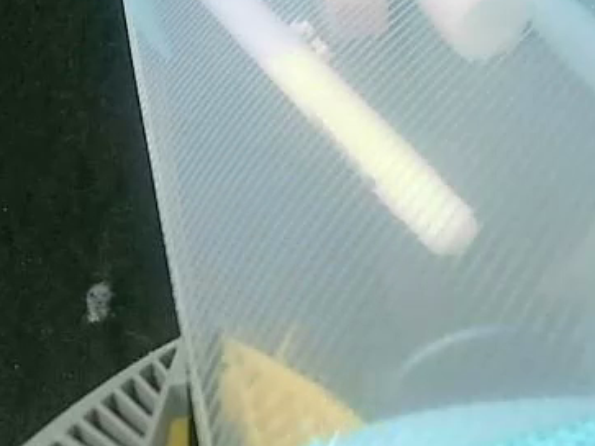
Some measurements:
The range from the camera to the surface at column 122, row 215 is 0.220 m.
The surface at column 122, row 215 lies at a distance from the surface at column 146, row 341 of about 0.038 m.
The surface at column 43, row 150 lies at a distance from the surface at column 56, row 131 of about 0.007 m.
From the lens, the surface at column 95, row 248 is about 0.219 m away.
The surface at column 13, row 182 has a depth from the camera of 0.221 m.
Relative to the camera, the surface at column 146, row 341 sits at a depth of 0.216 m.
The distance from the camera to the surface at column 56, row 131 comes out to 0.222 m.
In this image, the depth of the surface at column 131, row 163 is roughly 0.221 m.
